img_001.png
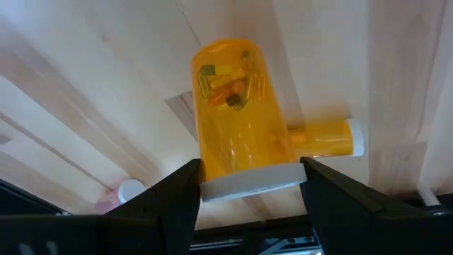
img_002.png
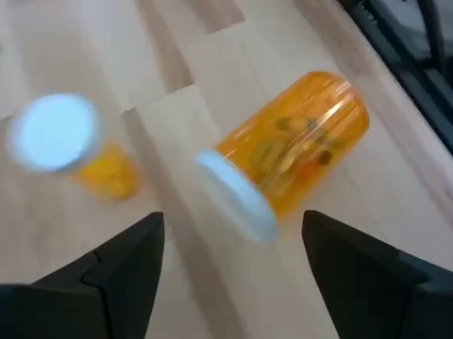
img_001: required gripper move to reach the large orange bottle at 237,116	left by 1 cm; up by 3 cm; back by 0 cm
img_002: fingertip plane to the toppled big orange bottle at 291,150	1 cm
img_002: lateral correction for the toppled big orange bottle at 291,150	right
